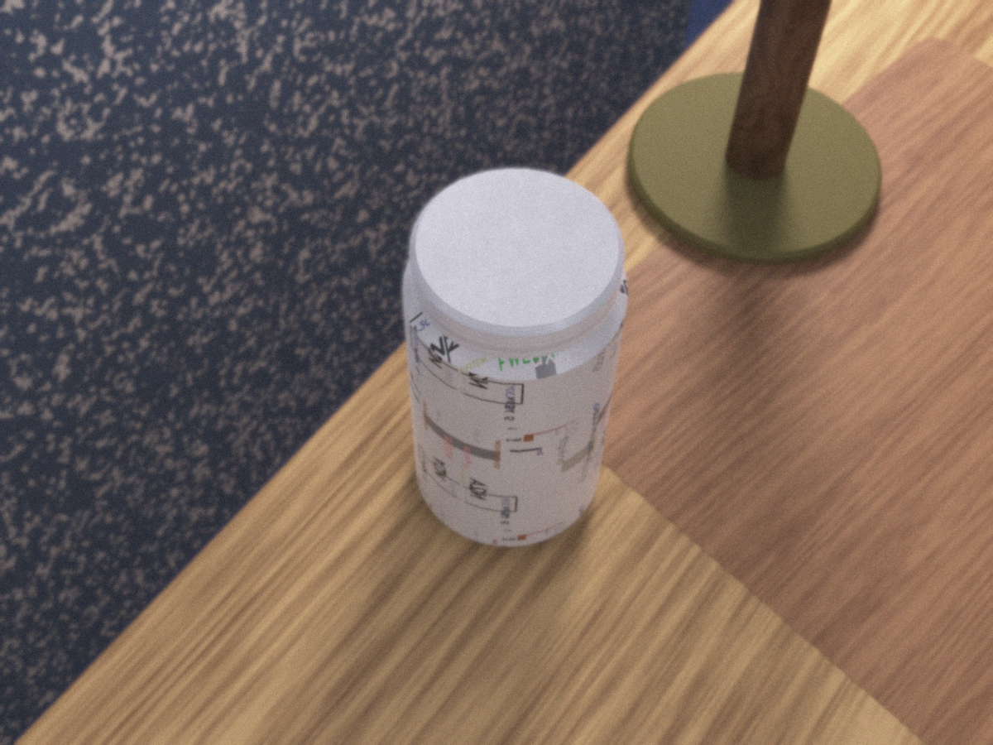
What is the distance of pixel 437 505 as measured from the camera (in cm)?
46.0

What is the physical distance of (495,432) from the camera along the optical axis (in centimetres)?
39.8

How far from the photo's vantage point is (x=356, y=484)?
1.582 ft

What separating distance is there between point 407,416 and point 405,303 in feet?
0.388

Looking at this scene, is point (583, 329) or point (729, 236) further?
point (729, 236)

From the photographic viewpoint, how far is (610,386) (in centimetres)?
41.2

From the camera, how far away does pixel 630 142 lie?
0.572 m

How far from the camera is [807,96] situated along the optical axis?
588 mm

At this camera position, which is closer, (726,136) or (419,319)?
(419,319)

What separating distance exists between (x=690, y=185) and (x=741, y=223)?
0.095 feet

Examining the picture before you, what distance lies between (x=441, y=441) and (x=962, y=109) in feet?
1.069

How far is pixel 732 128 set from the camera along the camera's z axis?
1.803 ft

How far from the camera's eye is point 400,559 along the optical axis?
0.465 metres

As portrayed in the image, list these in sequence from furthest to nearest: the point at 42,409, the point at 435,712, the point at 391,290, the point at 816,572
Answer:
the point at 391,290 → the point at 42,409 → the point at 816,572 → the point at 435,712

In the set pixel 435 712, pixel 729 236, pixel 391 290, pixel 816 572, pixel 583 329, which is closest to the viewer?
pixel 583 329

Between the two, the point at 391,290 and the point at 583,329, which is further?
the point at 391,290

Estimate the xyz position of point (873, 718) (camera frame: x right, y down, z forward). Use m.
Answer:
(0.127, 0.116, 0.435)

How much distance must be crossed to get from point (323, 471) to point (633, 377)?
0.416ft

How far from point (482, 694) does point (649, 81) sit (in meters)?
1.137

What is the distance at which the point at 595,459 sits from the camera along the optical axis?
1.455ft

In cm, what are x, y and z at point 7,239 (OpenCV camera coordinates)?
(-28.1, -7.6, 74.2)

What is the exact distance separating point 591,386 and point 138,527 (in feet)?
2.392

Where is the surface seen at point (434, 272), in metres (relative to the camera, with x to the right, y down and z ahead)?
(-0.018, -0.028, 0.369)
